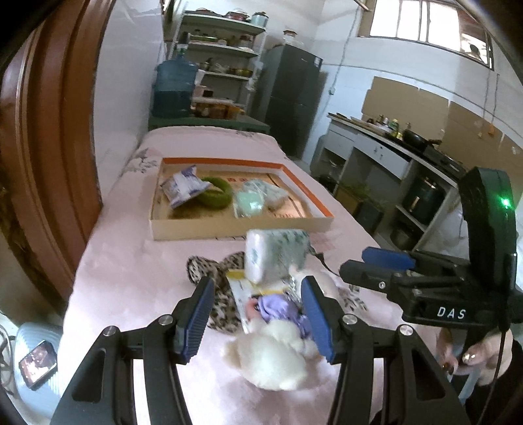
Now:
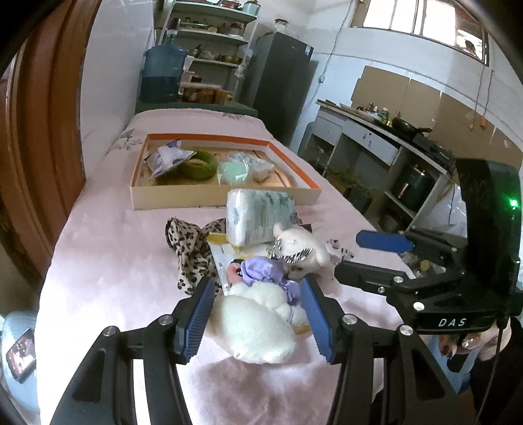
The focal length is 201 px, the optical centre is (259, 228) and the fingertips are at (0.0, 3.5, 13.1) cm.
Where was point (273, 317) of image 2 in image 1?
[288, 350]
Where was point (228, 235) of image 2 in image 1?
[246, 271]
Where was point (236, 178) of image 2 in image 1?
[252, 208]
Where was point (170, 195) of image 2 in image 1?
[188, 227]
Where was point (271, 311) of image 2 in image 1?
[287, 345]
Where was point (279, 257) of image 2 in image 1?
[294, 297]
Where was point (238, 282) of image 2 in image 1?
[256, 317]
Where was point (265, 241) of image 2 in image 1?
[280, 276]
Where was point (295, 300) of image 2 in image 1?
[307, 334]
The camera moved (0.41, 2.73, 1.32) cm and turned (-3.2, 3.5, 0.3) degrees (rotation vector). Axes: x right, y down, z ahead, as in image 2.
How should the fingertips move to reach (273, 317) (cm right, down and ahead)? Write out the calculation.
Same point in image 1: (288, 350)
Lens distortion: too large to triangulate
Depth ≈ 10.9 cm
Right of the camera ≈ 0.8 cm
Down from the camera ≈ 5.2 cm
Offset = (right, down, depth) − fingertips = (0.8, 5.2, 10.9) − (0.0, 3.5, 13.1) = (0.8, 1.7, -2.2) cm
Would the fingertips close on that exact spot? maybe
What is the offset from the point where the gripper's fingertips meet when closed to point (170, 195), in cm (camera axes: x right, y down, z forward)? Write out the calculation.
Same point in image 1: (188, 227)
Lens distortion: too large to triangulate
Depth ≈ 23.2 cm
Right of the camera ≈ -11.2 cm
Down from the camera ≈ -4.2 cm
Offset = (right, down, depth) − fingertips = (-11.2, -4.2, 23.2) − (0.0, 3.5, 13.1) = (-11.2, -7.7, 10.1) cm
Would the fingertips close on that exact spot? no
